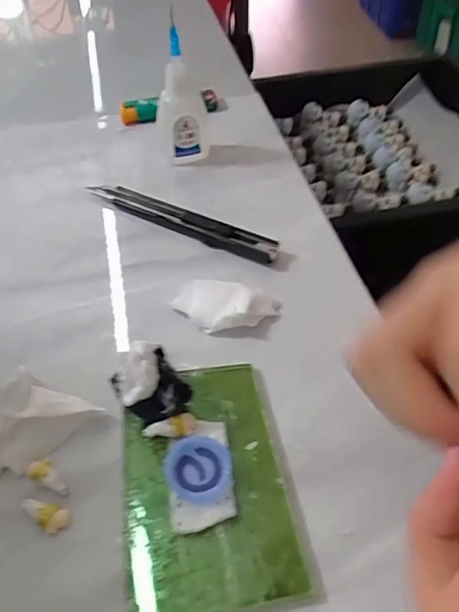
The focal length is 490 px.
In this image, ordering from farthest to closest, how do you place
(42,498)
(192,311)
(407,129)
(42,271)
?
(407,129), (42,271), (192,311), (42,498)

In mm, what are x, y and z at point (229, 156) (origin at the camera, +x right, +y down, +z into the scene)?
(0, -110, 361)

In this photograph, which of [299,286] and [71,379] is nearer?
[71,379]

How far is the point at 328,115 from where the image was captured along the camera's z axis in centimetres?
65.8

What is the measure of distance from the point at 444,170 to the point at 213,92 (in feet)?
1.101

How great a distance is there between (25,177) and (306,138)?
389mm

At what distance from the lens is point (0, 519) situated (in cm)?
19.9

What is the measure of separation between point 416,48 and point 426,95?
194.3 centimetres

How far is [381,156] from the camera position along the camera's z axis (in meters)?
0.599

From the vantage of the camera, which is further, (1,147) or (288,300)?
(1,147)

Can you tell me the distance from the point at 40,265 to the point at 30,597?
182 millimetres

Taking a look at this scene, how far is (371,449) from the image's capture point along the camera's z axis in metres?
0.211

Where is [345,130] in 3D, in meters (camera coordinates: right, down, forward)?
(0.152, -0.230, 0.646)

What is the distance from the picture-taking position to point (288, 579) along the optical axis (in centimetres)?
18.1

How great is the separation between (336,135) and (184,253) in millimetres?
418

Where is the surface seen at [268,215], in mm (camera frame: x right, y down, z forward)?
(25, -57, 311)

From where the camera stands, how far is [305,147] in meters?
0.626

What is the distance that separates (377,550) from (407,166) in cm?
49.9

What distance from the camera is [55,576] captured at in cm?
18.6

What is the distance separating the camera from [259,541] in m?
0.190

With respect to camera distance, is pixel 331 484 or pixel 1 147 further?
pixel 1 147

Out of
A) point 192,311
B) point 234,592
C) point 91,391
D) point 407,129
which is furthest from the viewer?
point 407,129

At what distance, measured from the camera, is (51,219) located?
324mm
